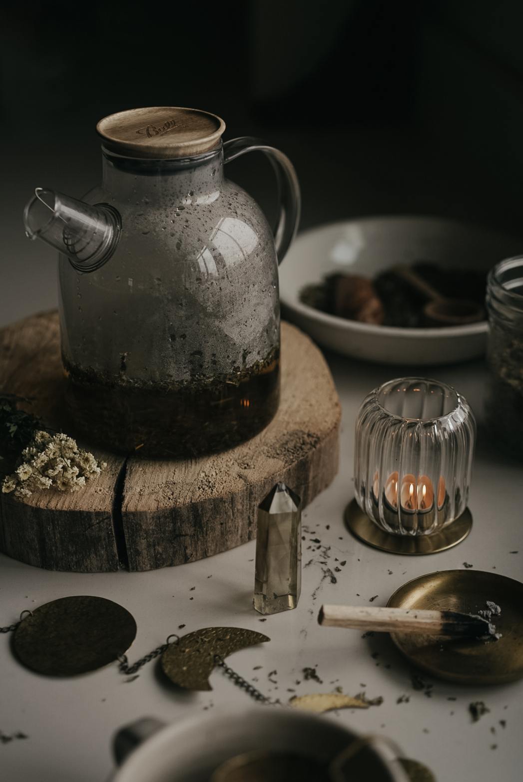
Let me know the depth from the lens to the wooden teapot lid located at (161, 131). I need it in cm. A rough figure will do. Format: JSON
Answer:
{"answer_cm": 65}
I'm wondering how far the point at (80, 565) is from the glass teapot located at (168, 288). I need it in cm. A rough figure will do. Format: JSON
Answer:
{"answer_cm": 17}
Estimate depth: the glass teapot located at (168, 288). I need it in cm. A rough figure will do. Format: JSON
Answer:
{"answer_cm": 65}
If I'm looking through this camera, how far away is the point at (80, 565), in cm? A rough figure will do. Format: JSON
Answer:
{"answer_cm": 68}
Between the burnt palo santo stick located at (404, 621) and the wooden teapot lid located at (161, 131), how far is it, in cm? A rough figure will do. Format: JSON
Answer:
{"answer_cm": 30}
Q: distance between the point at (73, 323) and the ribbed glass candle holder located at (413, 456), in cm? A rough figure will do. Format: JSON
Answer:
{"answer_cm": 21}
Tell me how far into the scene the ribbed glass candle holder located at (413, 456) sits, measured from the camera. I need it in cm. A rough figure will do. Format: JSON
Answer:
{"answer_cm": 68}
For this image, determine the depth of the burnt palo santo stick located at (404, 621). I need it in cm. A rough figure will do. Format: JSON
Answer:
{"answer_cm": 61}
